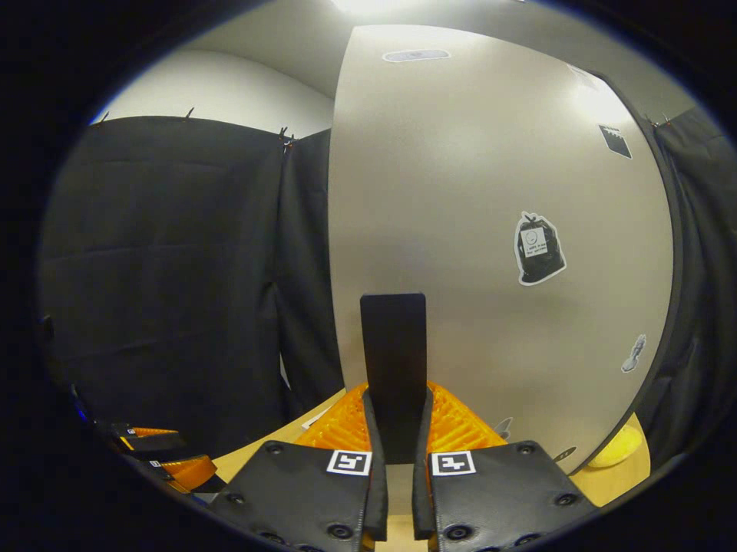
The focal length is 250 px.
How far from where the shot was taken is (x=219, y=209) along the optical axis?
3.545ft

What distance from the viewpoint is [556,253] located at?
117 millimetres

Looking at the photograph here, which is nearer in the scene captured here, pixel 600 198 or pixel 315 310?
pixel 600 198

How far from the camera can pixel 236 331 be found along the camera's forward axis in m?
1.09

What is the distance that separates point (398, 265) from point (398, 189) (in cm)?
4.9

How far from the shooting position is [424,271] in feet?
0.43

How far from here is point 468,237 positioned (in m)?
0.13

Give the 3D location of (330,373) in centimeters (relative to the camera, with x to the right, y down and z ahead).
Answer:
(-18.7, 50.7, 104.0)

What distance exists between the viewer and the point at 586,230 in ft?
0.36

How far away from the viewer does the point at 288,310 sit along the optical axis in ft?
3.45

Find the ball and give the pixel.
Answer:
(616, 448)

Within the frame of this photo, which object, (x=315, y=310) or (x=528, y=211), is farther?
(x=315, y=310)

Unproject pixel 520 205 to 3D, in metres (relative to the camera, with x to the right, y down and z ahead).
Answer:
(0.088, -0.048, 0.119)

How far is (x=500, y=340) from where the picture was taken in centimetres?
12.8

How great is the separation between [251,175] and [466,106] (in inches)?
48.39

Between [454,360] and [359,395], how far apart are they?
62mm

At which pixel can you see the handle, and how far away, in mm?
(392, 360), 108 mm

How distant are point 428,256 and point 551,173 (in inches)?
4.15
